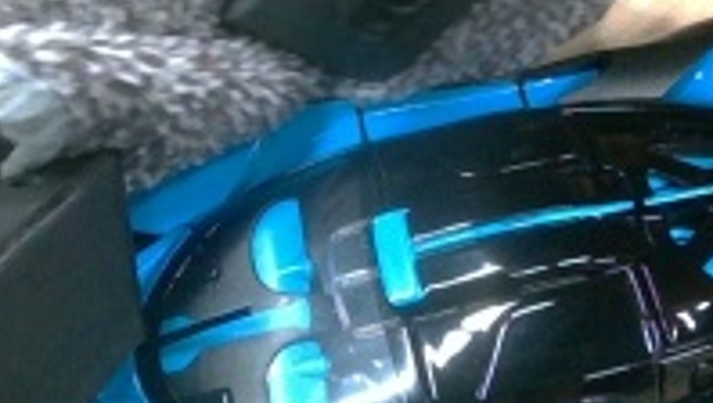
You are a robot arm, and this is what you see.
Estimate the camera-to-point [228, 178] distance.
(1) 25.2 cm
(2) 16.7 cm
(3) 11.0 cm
3
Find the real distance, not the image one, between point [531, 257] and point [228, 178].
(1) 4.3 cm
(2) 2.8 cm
1
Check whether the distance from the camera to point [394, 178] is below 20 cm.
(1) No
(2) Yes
2
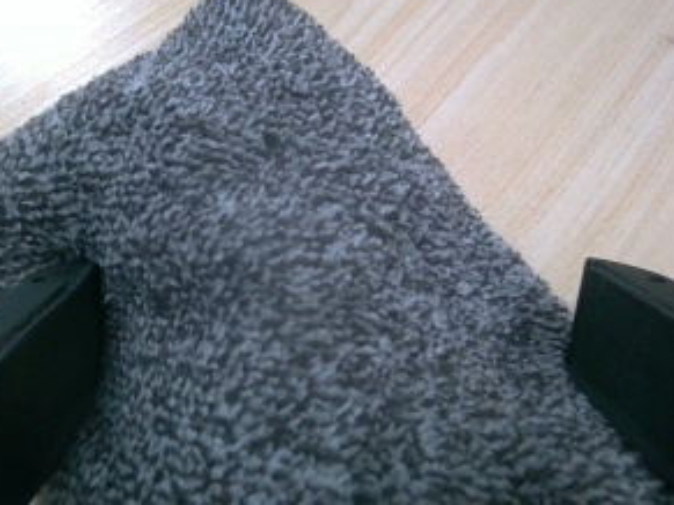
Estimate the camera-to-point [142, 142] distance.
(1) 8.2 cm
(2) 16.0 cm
1
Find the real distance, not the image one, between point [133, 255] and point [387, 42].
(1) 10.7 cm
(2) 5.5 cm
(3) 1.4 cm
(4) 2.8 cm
1
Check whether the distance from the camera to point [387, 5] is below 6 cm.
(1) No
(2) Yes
1
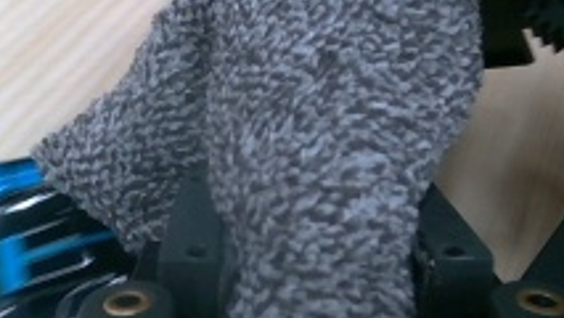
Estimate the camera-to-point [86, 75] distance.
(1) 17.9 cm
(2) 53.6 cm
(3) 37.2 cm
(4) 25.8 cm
1
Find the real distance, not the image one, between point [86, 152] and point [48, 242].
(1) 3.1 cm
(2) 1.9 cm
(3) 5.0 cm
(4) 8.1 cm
2
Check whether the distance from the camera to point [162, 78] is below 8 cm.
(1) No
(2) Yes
1
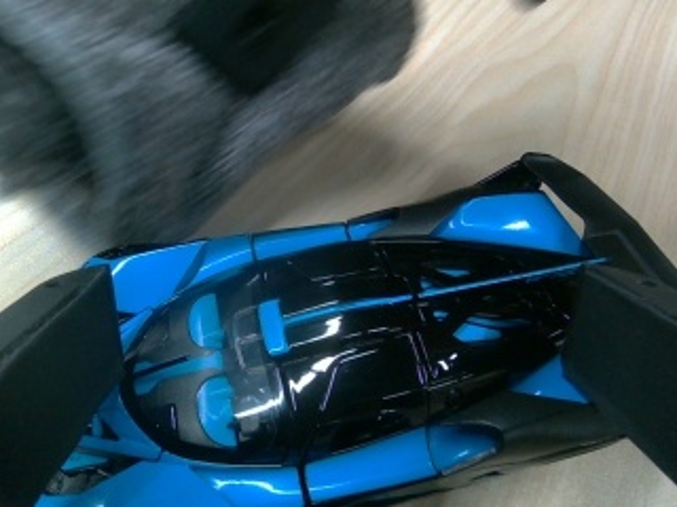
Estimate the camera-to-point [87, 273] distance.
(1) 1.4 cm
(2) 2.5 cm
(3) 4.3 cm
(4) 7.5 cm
4
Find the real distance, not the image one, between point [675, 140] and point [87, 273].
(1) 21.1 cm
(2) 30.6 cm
1
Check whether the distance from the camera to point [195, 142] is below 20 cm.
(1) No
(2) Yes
2
